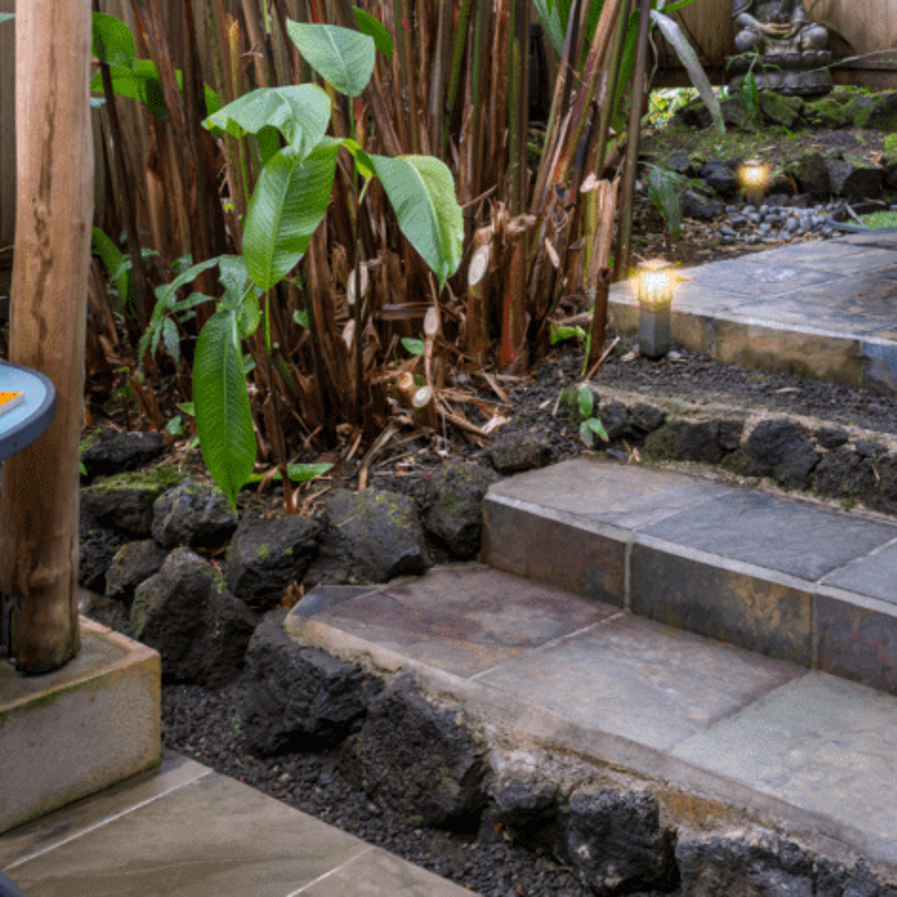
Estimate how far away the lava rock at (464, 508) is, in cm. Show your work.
Edge pixels: (479, 464), (454, 556)
Physical span: about 18.0 cm
Span in the image = sqrt((479 - 454)^2 + (556 - 464)^2) = 95 px
Focal length: about 1470 px
Distance = focal length * physical span / span in the image = 1470 * 18.0 / 95 = 278.5 cm
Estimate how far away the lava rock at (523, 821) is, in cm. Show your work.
Edge pixels: (530, 777), (530, 849)
Physical span: about 10.2 cm
Span in the image = 849 - 777 = 72 px
Distance = focal length * physical span / span in the image = 1470 * 10.2 / 72 = 208.2 cm
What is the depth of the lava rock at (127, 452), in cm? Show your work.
Edge pixels: (81, 459), (163, 438)
Physical span: about 18.0 cm
Span in the image = sqrt((163 - 81)^2 + (459 - 438)^2) = 85 px
Distance = focal length * physical span / span in the image = 1470 * 18.0 / 85 = 311.3 cm
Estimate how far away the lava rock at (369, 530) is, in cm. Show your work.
Edge pixels: (311, 566), (430, 565)
Physical span: about 21.5 cm
Span in the image = sqrt((430 - 311)^2 + (566 - 565)^2) = 119 px
Distance = focal length * physical span / span in the image = 1470 * 21.5 / 119 = 265.6 cm
